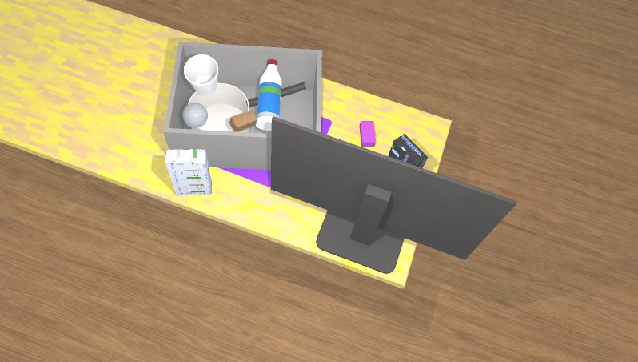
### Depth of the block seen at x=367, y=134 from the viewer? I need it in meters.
Approximately 1.59 metres.

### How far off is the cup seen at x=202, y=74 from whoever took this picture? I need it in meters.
Approximately 1.53 metres.

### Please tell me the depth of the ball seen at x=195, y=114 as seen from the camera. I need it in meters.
Approximately 1.42 metres.

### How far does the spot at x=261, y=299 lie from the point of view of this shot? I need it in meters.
Approximately 2.09 metres.

